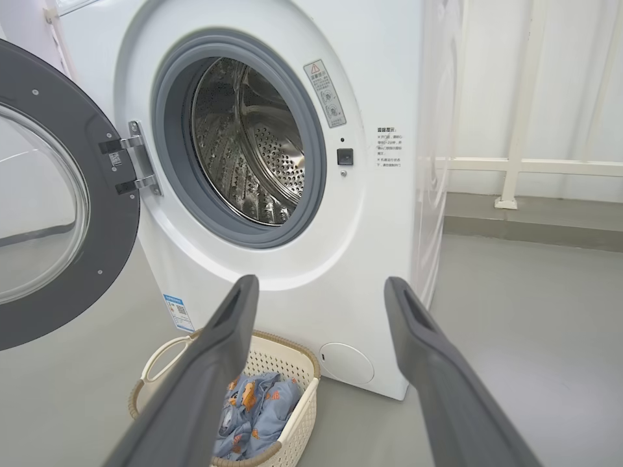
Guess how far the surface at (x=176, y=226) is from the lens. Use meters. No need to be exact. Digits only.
0.64
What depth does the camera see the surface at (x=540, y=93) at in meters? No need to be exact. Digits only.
0.98
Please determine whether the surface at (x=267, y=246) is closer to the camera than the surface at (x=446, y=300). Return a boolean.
true
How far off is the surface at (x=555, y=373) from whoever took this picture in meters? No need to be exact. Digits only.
0.61
